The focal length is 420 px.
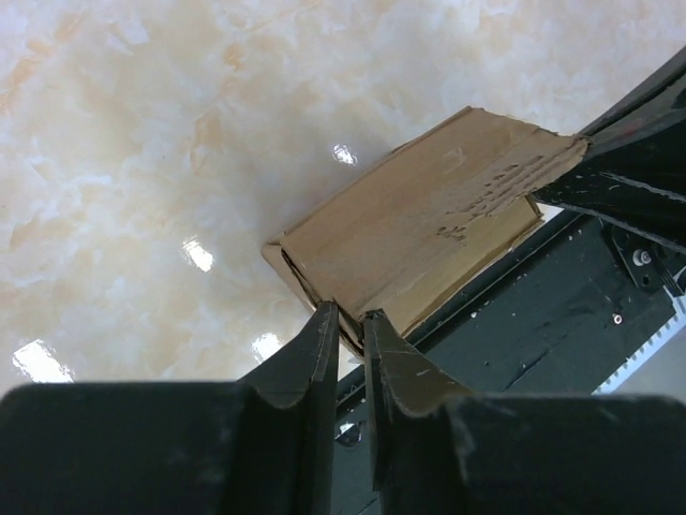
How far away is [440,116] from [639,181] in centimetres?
17.0

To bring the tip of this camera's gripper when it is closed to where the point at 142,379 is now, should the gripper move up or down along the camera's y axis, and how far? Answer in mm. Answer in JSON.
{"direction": "down", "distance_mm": 52}

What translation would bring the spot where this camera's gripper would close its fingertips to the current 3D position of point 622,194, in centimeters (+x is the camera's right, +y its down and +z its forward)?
(10.1, -4.3, 0.6)

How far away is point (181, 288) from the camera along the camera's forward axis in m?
0.250

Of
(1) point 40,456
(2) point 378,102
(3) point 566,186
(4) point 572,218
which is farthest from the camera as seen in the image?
(4) point 572,218

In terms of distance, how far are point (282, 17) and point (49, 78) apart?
13.7 centimetres

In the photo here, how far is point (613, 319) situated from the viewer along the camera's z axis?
13.01 inches

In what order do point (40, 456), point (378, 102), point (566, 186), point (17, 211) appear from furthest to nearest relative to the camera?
point (378, 102) > point (17, 211) > point (566, 186) > point (40, 456)

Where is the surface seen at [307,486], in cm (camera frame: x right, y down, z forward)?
(-0.7, 3.7, 6.7)

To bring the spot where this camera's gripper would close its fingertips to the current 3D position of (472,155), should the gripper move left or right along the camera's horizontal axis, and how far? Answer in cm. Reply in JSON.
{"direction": "right", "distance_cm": 4.8}

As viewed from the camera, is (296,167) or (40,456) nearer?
(40,456)

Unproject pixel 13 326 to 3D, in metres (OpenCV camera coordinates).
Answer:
(-0.184, 0.037, 0.227)

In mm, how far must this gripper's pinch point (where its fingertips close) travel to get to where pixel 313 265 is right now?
22

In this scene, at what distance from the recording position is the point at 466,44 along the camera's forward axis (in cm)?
29.6

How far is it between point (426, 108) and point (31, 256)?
258 millimetres

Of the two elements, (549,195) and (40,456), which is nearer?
(40,456)

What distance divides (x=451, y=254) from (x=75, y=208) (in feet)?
0.696

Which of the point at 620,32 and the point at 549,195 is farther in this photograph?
the point at 620,32

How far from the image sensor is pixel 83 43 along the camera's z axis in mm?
231

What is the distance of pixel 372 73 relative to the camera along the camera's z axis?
0.278 metres

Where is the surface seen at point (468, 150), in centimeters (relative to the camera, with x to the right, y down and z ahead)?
(4.8, -4.3, 16.7)

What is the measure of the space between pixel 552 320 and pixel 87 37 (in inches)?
14.10

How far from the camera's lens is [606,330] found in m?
0.330

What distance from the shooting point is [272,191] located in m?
0.263

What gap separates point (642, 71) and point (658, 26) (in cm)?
4.1

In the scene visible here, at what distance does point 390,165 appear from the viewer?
17.8cm

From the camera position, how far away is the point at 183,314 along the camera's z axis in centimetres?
25.1
